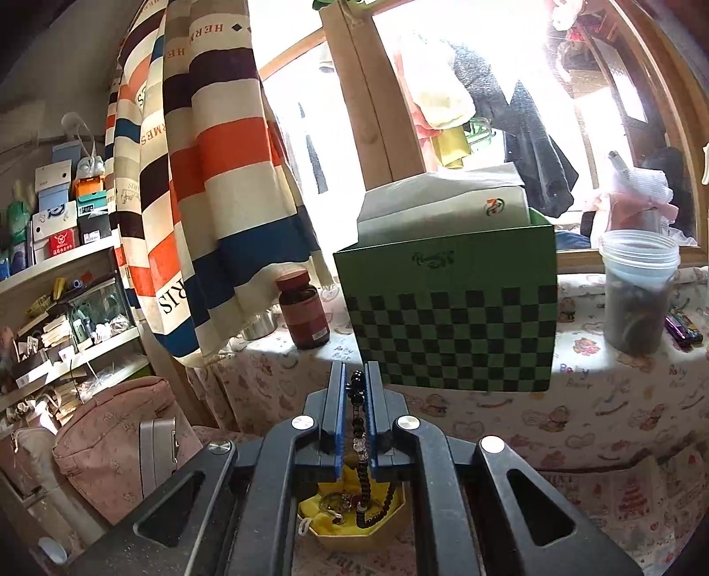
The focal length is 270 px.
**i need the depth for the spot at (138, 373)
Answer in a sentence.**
The camera sees the spot at (138, 373) at a depth of 0.996 metres.

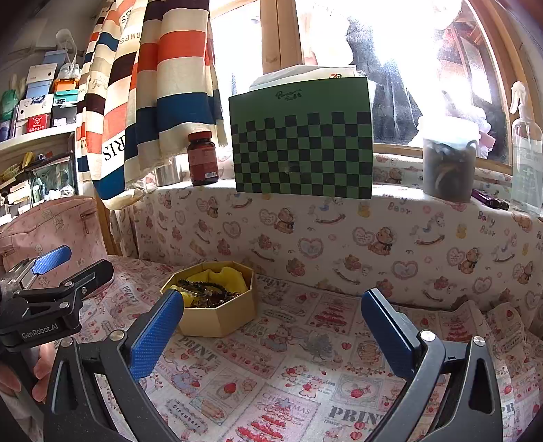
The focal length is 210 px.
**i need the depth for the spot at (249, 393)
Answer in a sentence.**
The camera sees the spot at (249, 393) at a depth of 0.141 metres.

